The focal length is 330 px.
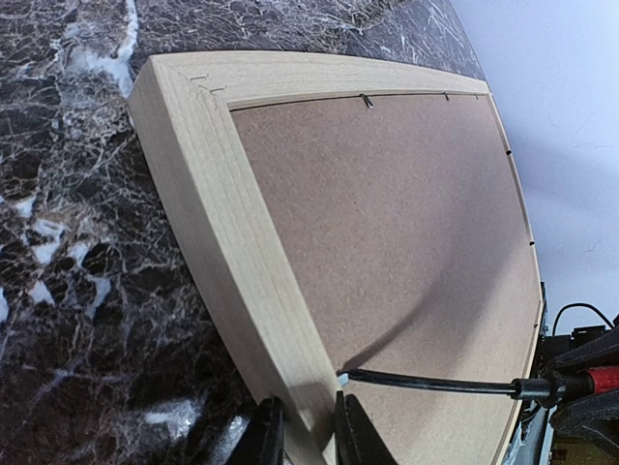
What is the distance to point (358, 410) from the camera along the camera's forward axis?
8.0 centimetres

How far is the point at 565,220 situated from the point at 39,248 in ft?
2.501

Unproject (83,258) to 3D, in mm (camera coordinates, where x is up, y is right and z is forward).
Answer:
(-7, -59, 77)

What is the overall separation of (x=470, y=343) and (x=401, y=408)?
3.49 inches

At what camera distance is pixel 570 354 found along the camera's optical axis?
10.4cm

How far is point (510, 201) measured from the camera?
0.323 metres

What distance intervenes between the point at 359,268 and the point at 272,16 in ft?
0.424

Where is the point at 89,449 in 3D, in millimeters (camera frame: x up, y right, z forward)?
(-60, -59, 65)

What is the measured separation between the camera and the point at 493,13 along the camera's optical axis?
50.7 centimetres

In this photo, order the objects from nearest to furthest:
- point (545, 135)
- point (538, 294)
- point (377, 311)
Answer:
1. point (377, 311)
2. point (538, 294)
3. point (545, 135)

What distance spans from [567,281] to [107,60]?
80.8 centimetres

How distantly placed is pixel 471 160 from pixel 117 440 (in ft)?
0.928

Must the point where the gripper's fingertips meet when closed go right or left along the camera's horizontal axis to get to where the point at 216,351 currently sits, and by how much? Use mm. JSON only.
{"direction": "left", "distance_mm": 29}

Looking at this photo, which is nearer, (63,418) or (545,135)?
(63,418)

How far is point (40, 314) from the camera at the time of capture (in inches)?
2.59

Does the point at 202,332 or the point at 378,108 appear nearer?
the point at 202,332

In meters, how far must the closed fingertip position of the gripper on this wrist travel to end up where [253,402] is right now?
0.022

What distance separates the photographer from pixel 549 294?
58.8cm

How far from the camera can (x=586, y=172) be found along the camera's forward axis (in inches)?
18.66

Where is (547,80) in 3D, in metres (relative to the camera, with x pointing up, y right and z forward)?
(0.301, 0.487, 0.480)

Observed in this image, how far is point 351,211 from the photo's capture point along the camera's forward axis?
0.128 m

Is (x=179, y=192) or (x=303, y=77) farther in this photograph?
(x=303, y=77)

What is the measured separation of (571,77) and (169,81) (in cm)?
71.8

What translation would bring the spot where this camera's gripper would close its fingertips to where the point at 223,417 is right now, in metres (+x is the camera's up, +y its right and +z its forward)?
(-0.006, -0.028, 0.003)

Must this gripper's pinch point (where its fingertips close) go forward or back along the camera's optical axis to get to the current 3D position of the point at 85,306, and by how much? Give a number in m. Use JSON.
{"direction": "back", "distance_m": 0.018}

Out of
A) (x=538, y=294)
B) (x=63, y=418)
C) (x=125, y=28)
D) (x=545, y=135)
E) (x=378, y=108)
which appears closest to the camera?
(x=63, y=418)

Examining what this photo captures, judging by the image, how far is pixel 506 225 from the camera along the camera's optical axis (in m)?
0.293
